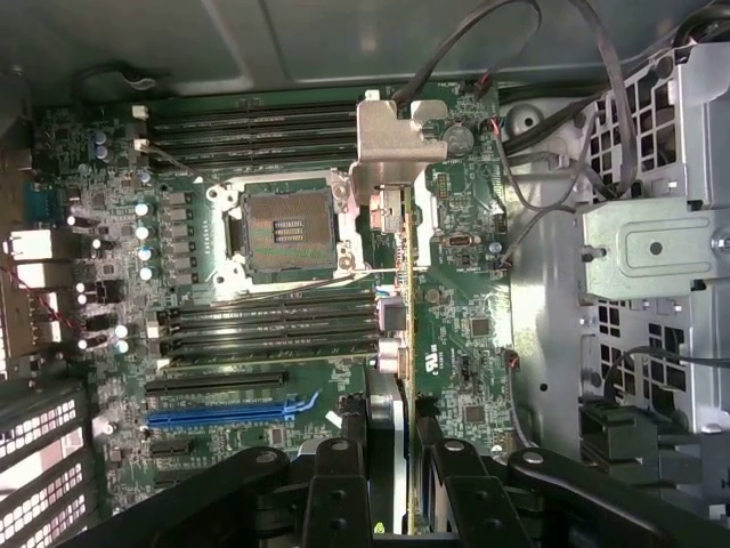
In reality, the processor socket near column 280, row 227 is 60 mm wide.
